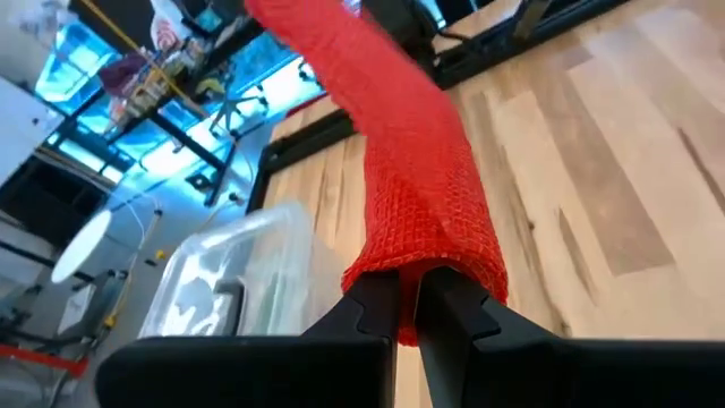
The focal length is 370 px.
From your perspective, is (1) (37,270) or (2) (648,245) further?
(1) (37,270)

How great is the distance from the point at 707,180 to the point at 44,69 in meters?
4.606

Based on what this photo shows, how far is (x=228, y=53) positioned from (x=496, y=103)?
1723mm

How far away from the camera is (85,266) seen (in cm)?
300.7

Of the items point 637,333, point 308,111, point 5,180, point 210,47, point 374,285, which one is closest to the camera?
point 374,285

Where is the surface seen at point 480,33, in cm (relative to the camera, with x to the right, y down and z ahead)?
(18.2, -27.5, 57.5)

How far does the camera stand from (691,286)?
27.4 cm

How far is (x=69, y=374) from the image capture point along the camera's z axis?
243.7 cm

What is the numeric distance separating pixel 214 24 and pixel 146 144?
2.519 m

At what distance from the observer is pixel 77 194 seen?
12.716 feet

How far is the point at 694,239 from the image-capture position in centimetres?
28.8

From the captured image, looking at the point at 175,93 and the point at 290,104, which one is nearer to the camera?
the point at 175,93

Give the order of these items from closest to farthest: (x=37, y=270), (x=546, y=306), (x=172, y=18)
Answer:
(x=546, y=306) → (x=172, y=18) → (x=37, y=270)

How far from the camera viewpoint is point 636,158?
1.145 ft

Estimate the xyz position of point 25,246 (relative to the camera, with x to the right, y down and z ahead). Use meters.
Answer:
(-3.357, 0.383, 3.570)

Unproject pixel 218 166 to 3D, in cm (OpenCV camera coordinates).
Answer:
(-120.1, -33.8, 296.7)

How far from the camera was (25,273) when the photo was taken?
11.925 ft

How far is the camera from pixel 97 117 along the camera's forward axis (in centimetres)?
367.9

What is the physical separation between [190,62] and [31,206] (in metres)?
2.944

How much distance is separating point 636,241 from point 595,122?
15.0 cm

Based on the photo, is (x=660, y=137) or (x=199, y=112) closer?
(x=660, y=137)

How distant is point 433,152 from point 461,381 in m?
0.072

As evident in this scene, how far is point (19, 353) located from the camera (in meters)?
2.391
